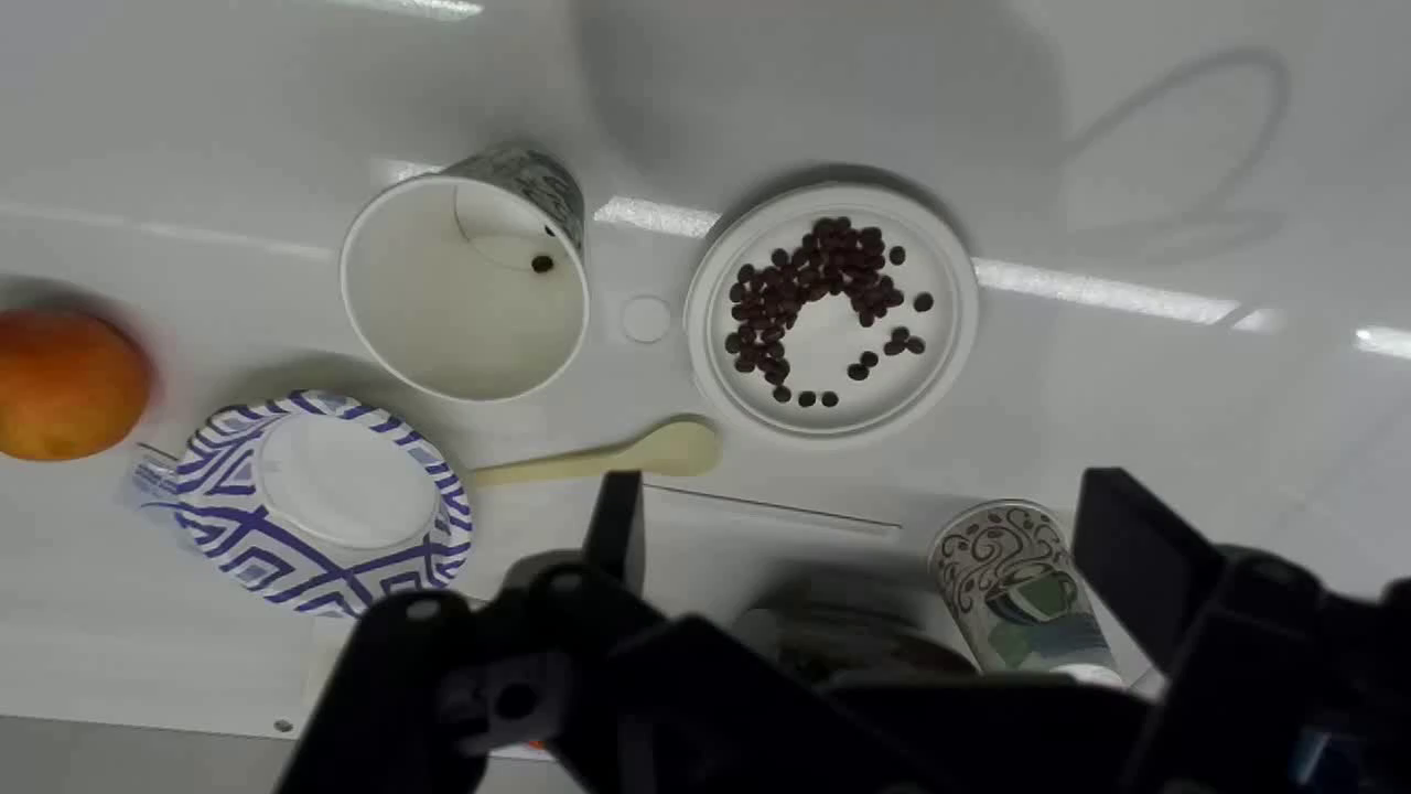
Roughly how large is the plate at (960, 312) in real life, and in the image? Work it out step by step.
Actual span ≈ 15.1 cm
Opposite edges: (685, 312), (978, 312)
Apparent span = 978 − 685 = 293 px
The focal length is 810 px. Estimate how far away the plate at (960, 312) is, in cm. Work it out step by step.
Distance = focal length × actual span / apparent span = 810 × 15.1 / 293 = 41.7 cm
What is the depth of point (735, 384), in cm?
44.1
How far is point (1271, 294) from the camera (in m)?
0.420
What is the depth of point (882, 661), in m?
0.449
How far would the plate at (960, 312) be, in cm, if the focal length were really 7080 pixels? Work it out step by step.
Distance = focal length × actual span / apparent span = 7080 × 15.1 / 293 = 364.9 cm
